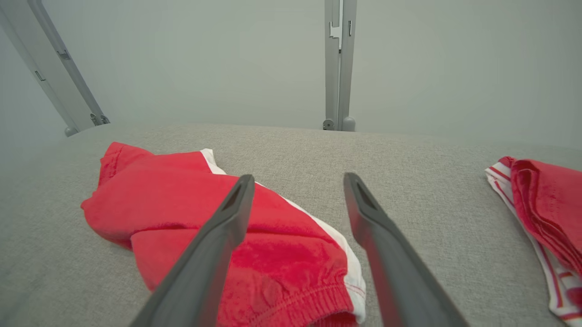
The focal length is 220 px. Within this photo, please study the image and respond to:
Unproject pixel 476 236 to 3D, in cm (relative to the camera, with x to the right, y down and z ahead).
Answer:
(16.8, 6.7, 19.8)

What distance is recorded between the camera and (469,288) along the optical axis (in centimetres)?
16.5

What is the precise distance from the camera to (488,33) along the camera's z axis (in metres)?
0.49

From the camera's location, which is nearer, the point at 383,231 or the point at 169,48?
the point at 383,231

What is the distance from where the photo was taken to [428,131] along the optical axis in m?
0.66

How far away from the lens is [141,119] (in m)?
0.91

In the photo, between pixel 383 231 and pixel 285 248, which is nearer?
pixel 383 231

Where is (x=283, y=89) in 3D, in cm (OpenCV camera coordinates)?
(-2.3, -22.9, 69.1)

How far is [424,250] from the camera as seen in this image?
0.19 metres

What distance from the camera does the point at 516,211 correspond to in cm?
20.3

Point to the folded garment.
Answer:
(545, 204)

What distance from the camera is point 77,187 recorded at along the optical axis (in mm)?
310

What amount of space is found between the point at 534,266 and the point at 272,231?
0.707ft

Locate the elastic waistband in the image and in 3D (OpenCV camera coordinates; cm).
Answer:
(303, 308), at (0.7, 7.8, 12.0)

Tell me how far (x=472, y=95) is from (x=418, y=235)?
0.56 metres

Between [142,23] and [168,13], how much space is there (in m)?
0.11

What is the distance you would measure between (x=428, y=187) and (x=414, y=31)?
0.46 meters

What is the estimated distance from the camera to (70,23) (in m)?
0.73

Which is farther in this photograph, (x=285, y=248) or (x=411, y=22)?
(x=411, y=22)
